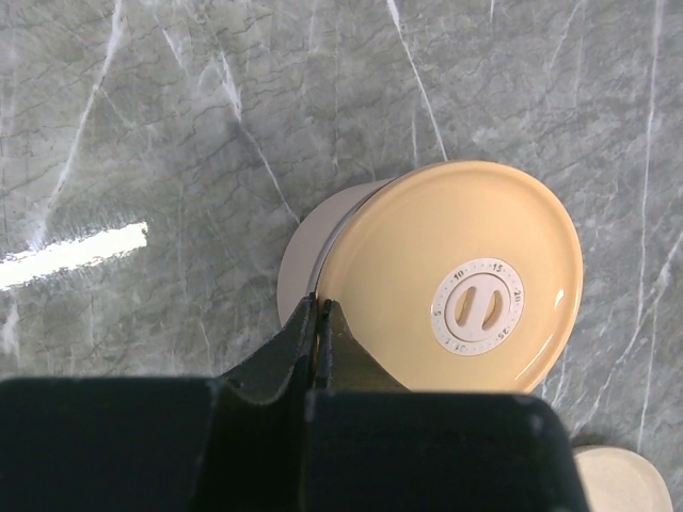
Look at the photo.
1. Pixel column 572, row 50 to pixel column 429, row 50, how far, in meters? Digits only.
0.111
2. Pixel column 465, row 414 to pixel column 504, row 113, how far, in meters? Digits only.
0.263
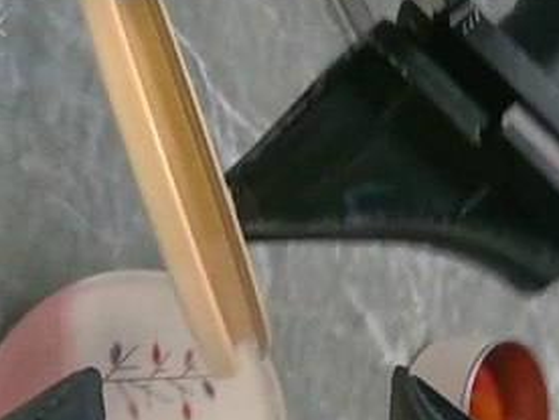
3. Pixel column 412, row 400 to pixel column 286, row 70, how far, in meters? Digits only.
0.449
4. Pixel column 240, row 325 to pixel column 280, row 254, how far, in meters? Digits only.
0.345
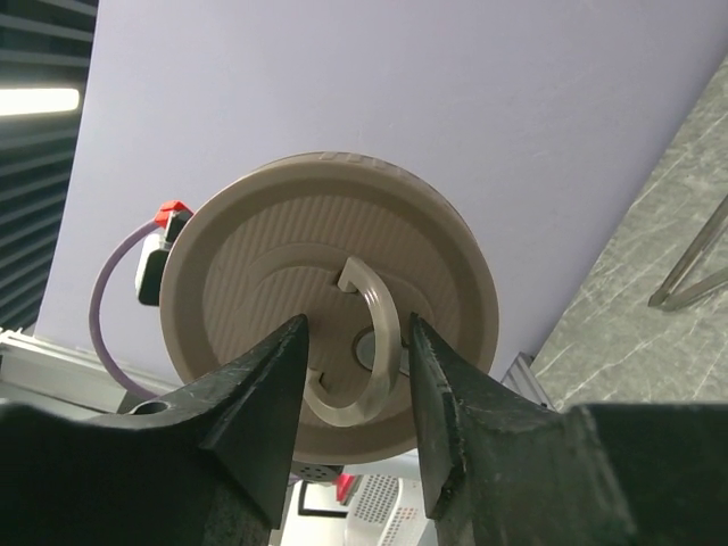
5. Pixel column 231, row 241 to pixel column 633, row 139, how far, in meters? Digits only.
0.771
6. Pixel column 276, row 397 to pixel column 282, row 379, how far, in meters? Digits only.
0.006
